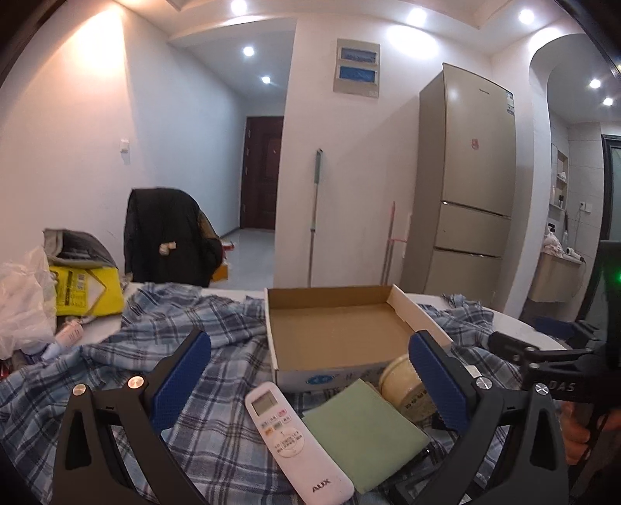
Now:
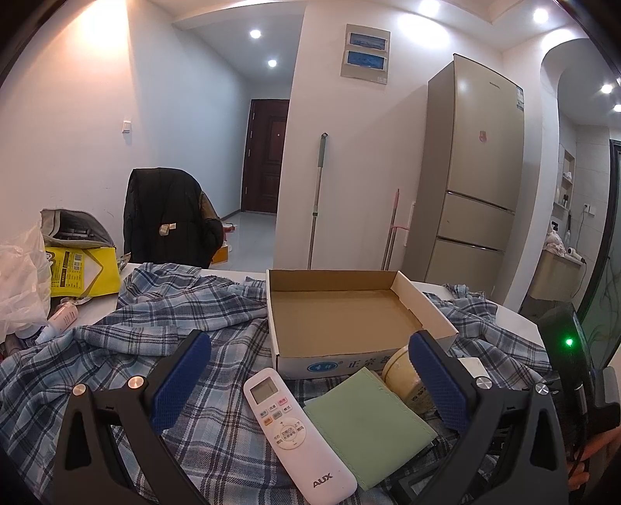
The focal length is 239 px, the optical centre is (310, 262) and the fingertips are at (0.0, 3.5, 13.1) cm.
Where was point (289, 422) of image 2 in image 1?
[288, 431]
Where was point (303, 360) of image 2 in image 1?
[301, 373]
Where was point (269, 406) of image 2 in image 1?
[269, 417]
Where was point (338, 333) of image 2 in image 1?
[336, 347]
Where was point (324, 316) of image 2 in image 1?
[321, 331]
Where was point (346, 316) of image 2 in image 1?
[343, 331]
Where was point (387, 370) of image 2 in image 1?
[383, 379]
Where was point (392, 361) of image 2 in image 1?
[387, 370]
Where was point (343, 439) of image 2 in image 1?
[339, 446]
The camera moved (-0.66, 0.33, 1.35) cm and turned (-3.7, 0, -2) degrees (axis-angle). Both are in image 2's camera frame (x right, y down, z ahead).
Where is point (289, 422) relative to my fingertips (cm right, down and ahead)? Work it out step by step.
Same point in image 1: (288, 431)
Lens distortion: too large to triangulate
Depth ≈ 16.4 cm
Right of the camera ≈ -1.7 cm
Down from the camera ≈ 13.1 cm
From the fingertips = (right, down, depth) - fingertips = (-1.7, 13.1, 16.4) - (0.0, 3.5, 13.1) = (-1.7, 9.6, 3.3) cm
Between the fingers? no
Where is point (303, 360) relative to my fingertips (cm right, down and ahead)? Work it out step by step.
Same point in image 1: (301, 373)
Lens distortion: small
Without the rotation = (301, 373) rotated by (3.7, 0, 2) degrees = (298, 354)
Parallax in y = 354 - 360 = -6 px, too small to triangulate
Depth ≈ 22.0 cm
Right of the camera ≈ -0.7 cm
Down from the camera ≈ 9.6 cm
From the fingertips = (right, down, depth) - fingertips = (-0.7, 9.6, 22.0) - (0.0, 3.5, 13.1) = (-0.7, 6.1, 8.9) cm
Between the fingers? no
